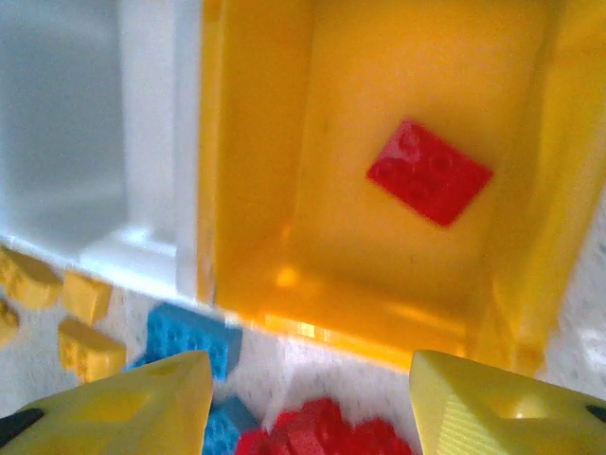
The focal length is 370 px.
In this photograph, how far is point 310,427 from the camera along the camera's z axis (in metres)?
0.218

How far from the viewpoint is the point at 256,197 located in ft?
0.531

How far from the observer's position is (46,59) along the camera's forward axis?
0.180m

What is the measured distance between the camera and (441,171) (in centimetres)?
15.9

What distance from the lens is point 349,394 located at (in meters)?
0.235

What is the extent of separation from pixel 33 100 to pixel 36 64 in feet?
0.054

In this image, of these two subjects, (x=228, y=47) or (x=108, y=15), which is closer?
(x=228, y=47)

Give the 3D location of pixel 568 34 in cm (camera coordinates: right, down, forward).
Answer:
(8.6, -6.4, 11.9)

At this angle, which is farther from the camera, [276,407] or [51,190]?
[276,407]

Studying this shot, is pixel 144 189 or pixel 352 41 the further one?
pixel 144 189

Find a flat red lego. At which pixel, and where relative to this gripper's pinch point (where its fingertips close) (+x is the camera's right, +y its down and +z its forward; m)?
(431, 172), offset (0.054, -0.060, 0.068)

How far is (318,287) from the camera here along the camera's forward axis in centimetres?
20.4

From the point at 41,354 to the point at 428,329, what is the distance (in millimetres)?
356

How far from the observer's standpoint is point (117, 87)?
0.222 m

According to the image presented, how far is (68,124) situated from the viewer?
19.9cm

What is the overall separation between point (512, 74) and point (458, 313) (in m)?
0.114

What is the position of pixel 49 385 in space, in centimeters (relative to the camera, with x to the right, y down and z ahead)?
(-24.6, 14.9, 35.5)

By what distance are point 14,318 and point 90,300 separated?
0.127 m
